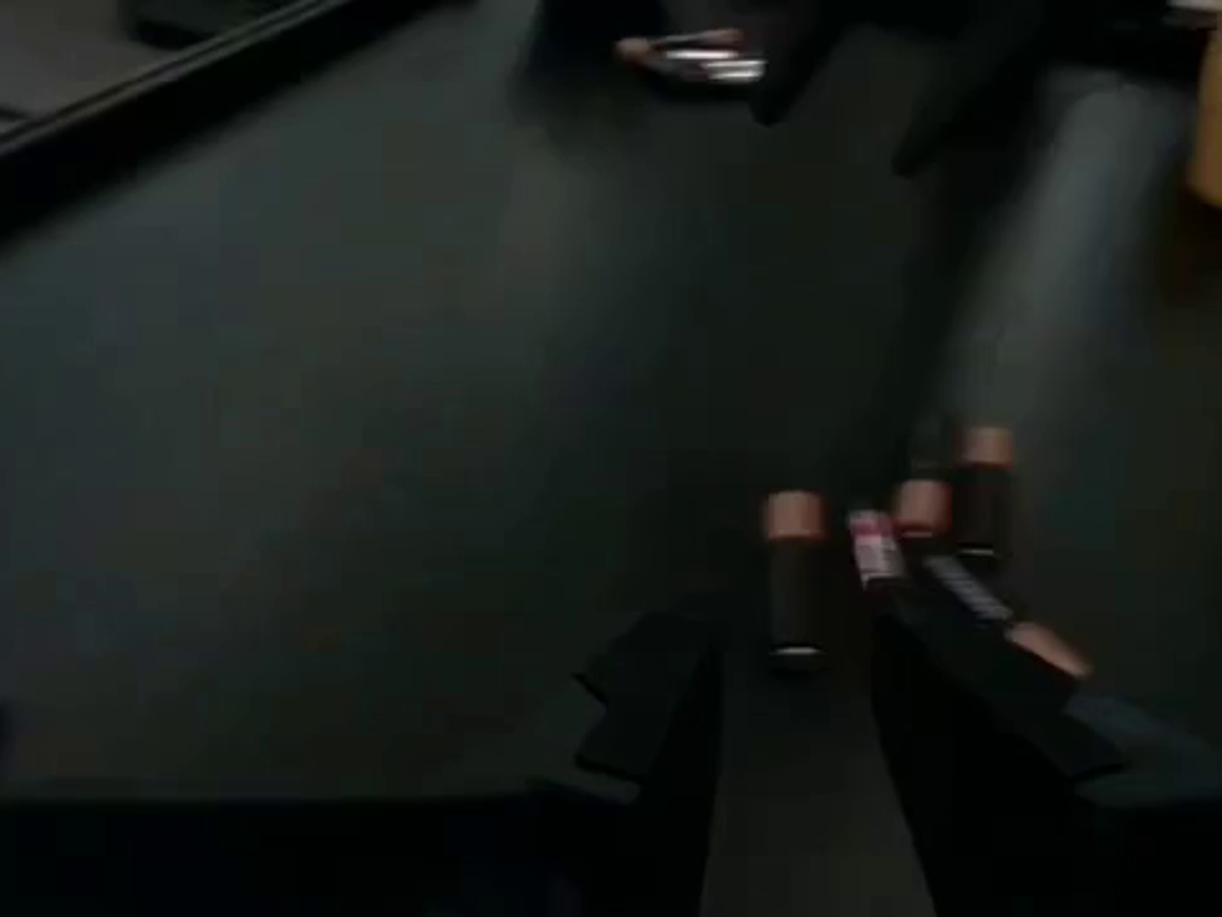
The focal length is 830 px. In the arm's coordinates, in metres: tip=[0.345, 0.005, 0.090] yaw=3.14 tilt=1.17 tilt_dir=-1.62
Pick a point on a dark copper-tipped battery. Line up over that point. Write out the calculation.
Dark copper-tipped battery: at (795, 520)
Spot straight below the gripper: (719, 874)
Offset right in the image ≈ 0.020 m
Offset up in the image ≈ 0.088 m
Image right, in the arm's axes = (cos(yaw), sin(yaw)) = (cos(3.14), sin(3.14)) = (-1.000, 0.002)
Image up, in the arm's axes = (-sin(yaw), cos(yaw)) = (-0.002, -1.000)
Move = offset right · image right + offset up · image up = 0.020 · (-1.000, 0.002) + 0.088 · (-0.002, -1.000) = (-0.020, -0.088) m
Target = tip + move = (0.345, 0.005) + (-0.020, -0.088) = (0.325, -0.083) m
Length of the move = √((-0.020)² + (-0.088)²) = 0.090 m
Lined up before the move (within 0.02 m)? 0.090 ≥ 0.02, so no
